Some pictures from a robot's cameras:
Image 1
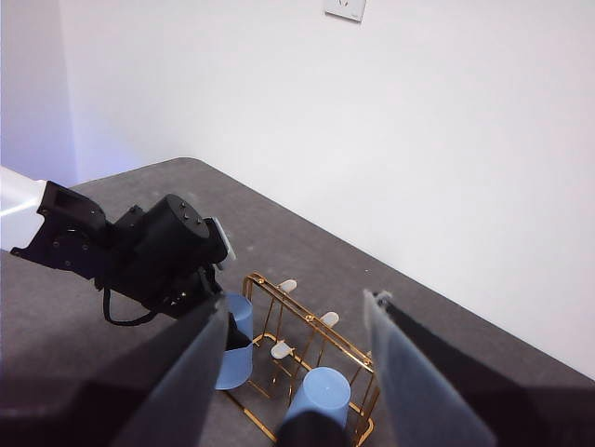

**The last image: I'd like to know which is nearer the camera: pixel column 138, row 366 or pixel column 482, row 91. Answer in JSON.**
{"estimate": "pixel column 138, row 366"}

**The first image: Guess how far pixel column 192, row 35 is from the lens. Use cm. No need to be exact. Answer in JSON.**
{"estimate_cm": 104}

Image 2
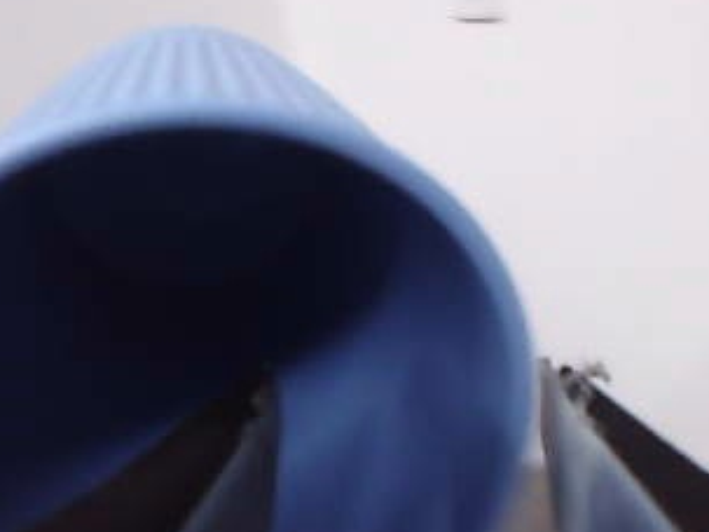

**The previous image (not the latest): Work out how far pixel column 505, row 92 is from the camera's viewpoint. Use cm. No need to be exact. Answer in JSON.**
{"estimate_cm": 71}

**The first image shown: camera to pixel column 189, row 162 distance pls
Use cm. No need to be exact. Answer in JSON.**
{"estimate_cm": 117}

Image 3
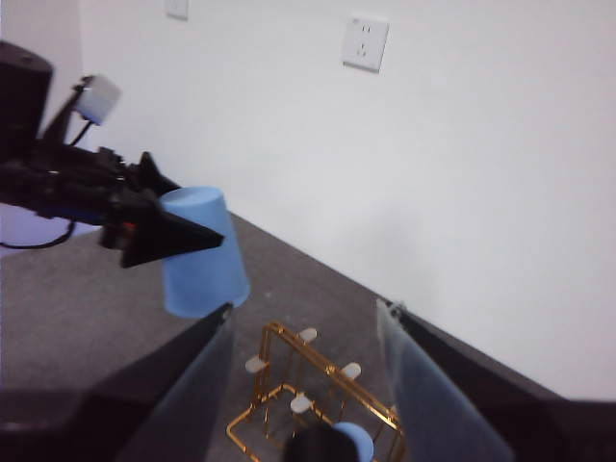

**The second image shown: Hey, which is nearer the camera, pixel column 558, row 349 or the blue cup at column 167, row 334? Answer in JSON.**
{"estimate": "blue cup at column 167, row 334"}

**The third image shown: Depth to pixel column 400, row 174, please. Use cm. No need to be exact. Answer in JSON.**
{"estimate_cm": 87}

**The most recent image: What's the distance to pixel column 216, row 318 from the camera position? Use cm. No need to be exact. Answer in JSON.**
{"estimate_cm": 12}

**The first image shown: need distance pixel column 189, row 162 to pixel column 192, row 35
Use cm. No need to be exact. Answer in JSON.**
{"estimate_cm": 32}

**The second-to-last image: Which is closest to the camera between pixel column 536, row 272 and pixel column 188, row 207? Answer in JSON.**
{"estimate": "pixel column 188, row 207"}

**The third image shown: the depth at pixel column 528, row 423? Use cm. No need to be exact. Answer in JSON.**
{"estimate_cm": 6}

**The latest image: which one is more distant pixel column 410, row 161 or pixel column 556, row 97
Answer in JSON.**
{"estimate": "pixel column 410, row 161"}

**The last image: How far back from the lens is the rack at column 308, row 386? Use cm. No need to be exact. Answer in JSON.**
{"estimate_cm": 72}

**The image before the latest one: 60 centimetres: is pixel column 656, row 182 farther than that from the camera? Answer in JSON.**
{"estimate": true}

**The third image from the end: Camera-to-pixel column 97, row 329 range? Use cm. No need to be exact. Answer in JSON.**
{"estimate_cm": 66}

